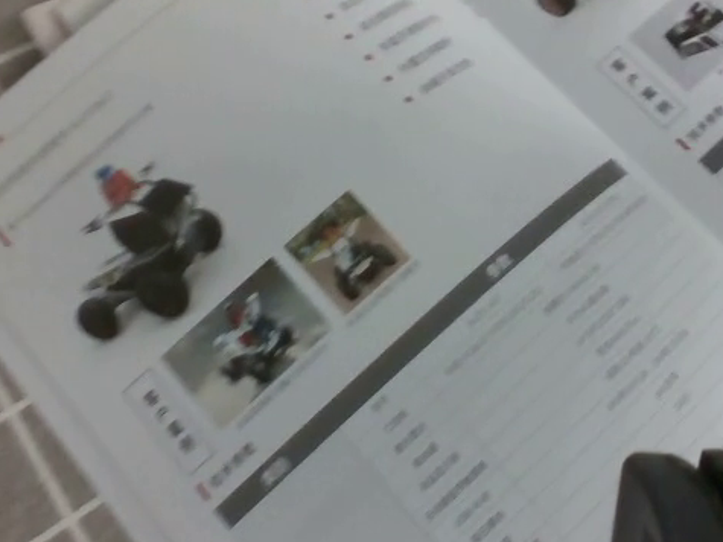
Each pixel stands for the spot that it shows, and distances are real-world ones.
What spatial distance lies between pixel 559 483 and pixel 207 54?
192 millimetres

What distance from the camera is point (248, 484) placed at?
28.4 centimetres

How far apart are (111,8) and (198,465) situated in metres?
0.173

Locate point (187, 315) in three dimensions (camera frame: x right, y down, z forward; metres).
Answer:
(-0.058, 0.015, 0.302)

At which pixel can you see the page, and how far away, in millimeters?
(713, 79), 345 millimeters

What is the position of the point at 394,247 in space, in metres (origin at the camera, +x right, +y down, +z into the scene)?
(0.011, -0.008, 0.310)

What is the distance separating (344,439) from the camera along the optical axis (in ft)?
0.945

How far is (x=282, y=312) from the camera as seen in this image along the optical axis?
301 mm

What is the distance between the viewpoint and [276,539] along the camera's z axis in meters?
0.278

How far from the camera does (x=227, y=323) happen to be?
0.986ft

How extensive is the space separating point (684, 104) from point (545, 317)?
10.1 cm

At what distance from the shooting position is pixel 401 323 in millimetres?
300

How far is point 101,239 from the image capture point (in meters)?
0.313

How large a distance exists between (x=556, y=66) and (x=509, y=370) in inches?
4.80

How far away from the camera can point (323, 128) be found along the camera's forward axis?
0.324 metres
